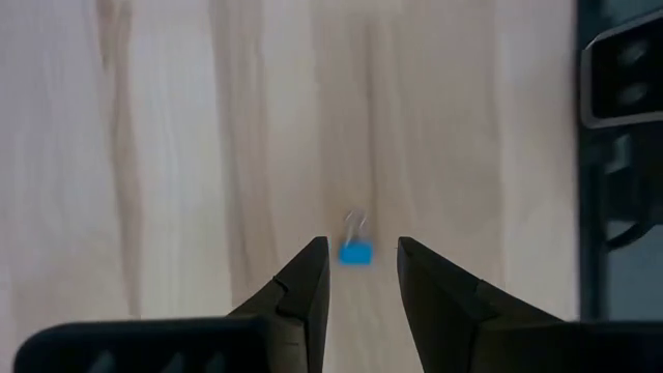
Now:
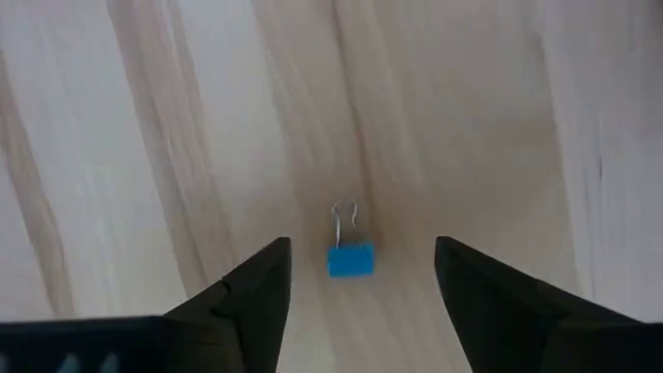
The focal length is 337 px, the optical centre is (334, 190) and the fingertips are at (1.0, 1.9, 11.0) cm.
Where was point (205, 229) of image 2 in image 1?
[253, 223]
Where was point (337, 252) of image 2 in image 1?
[347, 250]
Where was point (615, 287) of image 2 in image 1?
[525, 276]
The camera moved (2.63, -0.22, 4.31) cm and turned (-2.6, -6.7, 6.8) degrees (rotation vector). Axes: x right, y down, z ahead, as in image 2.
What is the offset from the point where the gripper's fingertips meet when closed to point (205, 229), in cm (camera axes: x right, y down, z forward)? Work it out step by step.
Match in image 1: (253, 223)
Lens distortion: small
With the camera's turn undone = (253, 223) rotated by (2.6, 6.7, -6.8) degrees = (297, 214)
Parallax in x = 297 - 205 = 92 px
Pixels from centre = 297 - 334 = -37 px
Depth = (focal length × move right - pixels from centre × move ahead) / parallax = (337 × 2.63 - (-37) × 4.31) / 92 = (886.31 - (-159.47)) / 92 = 1045.78 / 92 = 11.4 cm
Right of the camera = (x - centre x) × depth / focal length = (205 - 334) × 11.4 / 337 = -4.4 cm
Down from the camera = (y - centre y) × depth / focal length = (229 - 190) × 11.4 / 337 = 1.3 cm
From the fingertips = (right, down, depth) - fingertips = (-4.4, 1.3, 11.4) - (1.0, 1.9, 11.0) = (-5.4, -0.6, 0.4) cm
Is that point where the fingertips would close? no
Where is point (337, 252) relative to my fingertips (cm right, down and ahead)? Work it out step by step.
Match in image 1: (347, 250)
Lens distortion: small
With the camera's turn undone = (347, 250) rotated by (2.6, 6.7, -6.8) degrees = (393, 231)
Parallax in x = 393 - 337 = 56 px
Pixels from centre = 393 - 334 = 59 px
Depth = (focal length × move right - pixels from centre × move ahead) / parallax = (337 × 2.63 - 59 × 4.31) / 56 = (886.31 - 254.29) / 56 = 632.02 / 56 = 11.3 cm
Right of the camera = (x - centre x) × depth / focal length = (337 - 334) × 11.3 / 337 = 0.1 cm
Down from the camera = (y - centre y) × depth / focal length = (252 - 190) × 11.3 / 337 = 2.1 cm
From the fingertips = (right, down, depth) - fingertips = (0.1, 2.1, 11.3) - (1.0, 1.9, 11.0) = (-0.9, 0.2, 0.3) cm
Is that point where the fingertips would close? yes
